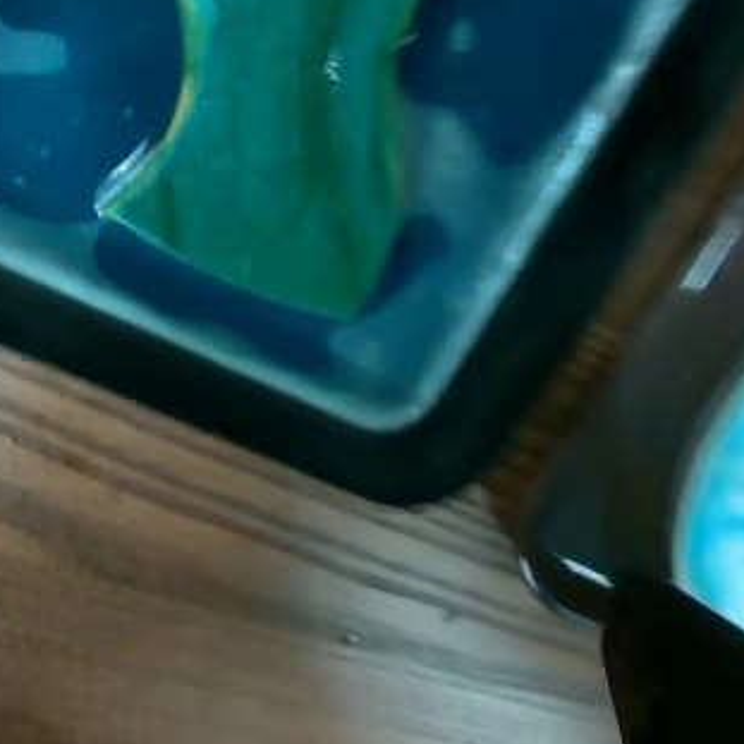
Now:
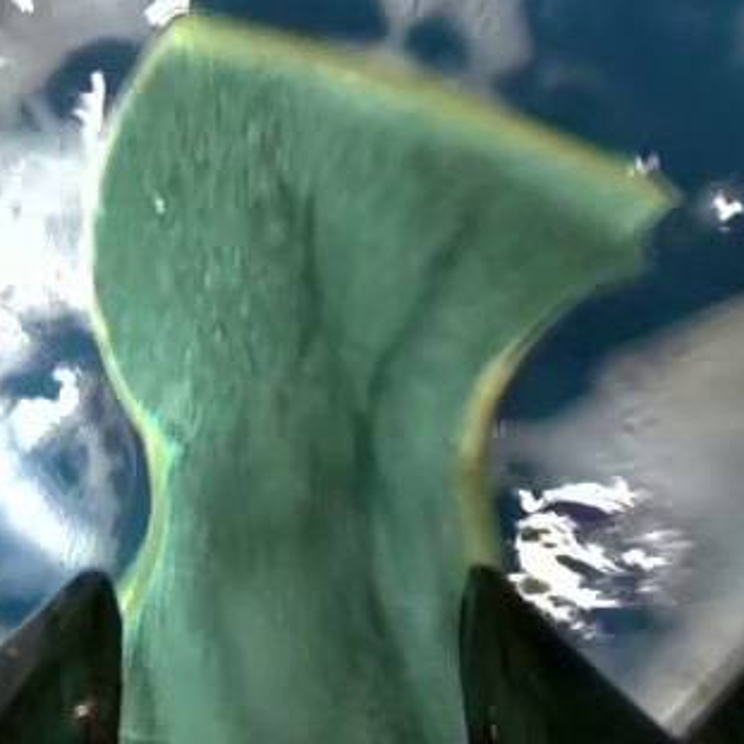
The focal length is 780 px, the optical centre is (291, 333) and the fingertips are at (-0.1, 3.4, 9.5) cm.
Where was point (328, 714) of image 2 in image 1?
[296, 208]
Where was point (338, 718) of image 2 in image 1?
[302, 211]
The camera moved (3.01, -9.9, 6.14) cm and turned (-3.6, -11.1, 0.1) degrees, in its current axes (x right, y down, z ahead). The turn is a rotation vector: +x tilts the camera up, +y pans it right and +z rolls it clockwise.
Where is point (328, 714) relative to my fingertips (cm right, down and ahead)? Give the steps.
Same point in image 1: (296, 208)
Lens distortion: small
Without the rotation = (296, 208) rotated by (3.6, 11.1, -0.1) degrees = (450, 154)
Parallax in y = 154 - 714 = -560 px
Pixels from centre = 154 - 333 = -179 px
Depth = (focal length × move down - pixels from centre × move ahead) / parallax = (780 × (-9.9) - (-179) × 6.14) / (-560) = (-7722 - (-1099.06)) / (-560) = -6622.94 / (-560) = 11.8 cm
Right of the camera = (x - centre x) × depth / focal length = (328 - 291) × 11.8 / 780 = 0.6 cm
Down from the camera = (y - centre y) × depth / focal length = (714 - 333) × 11.8 / 780 = 5.8 cm
From the fingertips = (right, down, depth) - fingertips = (0.6, 5.8, 11.8) - (-0.1, 3.4, 9.5) = (0.7, 2.4, 2.3) cm
Is that point where the fingertips would close? no
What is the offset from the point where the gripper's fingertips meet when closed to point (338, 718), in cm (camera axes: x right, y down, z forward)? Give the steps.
Same point in image 1: (302, 211)
Lens distortion: small
Without the rotation = (302, 211) rotated by (3.6, 11.1, -0.1) degrees = (456, 157)
Parallax in y = 157 - 718 = -561 px
Pixels from centre = 157 - 333 = -176 px
Depth = (focal length × move down - pixels from centre × move ahead) / parallax = (780 × (-9.9) - (-176) × 6.14) / (-561) = (-7722 - (-1080.64)) / (-561) = -6641.36 / (-561) = 11.8 cm
Right of the camera = (x - centre x) × depth / focal length = (338 - 291) × 11.8 / 780 = 0.7 cm
Down from the camera = (y - centre y) × depth / focal length = (718 - 333) × 11.8 / 780 = 5.8 cm
From the fingertips = (right, down, depth) - fingertips = (0.7, 5.8, 11.8) - (-0.1, 3.4, 9.5) = (0.8, 2.4, 2.3) cm
Is that point where the fingertips would close? no
